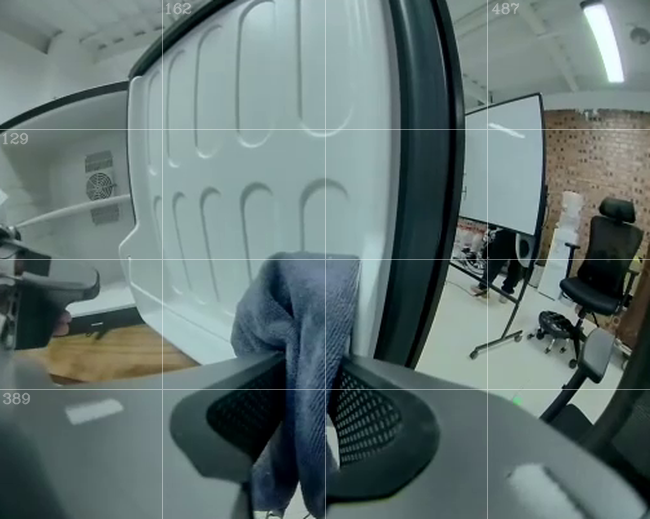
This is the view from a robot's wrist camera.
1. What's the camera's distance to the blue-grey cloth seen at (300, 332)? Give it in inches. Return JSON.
{"result_in": 3.5}
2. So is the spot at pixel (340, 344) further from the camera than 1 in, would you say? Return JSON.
{"result": true}
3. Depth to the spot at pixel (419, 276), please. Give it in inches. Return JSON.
{"result_in": 4.4}
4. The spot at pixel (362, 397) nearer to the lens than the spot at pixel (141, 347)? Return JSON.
{"result": true}
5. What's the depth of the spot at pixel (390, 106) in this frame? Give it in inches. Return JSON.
{"result_in": 3.3}
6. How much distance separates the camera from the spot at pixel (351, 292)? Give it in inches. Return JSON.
{"result_in": 3.7}
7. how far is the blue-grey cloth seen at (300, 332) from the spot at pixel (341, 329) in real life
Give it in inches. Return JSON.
{"result_in": 0.8}
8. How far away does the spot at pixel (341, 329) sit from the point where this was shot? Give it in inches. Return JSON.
{"result_in": 3.3}
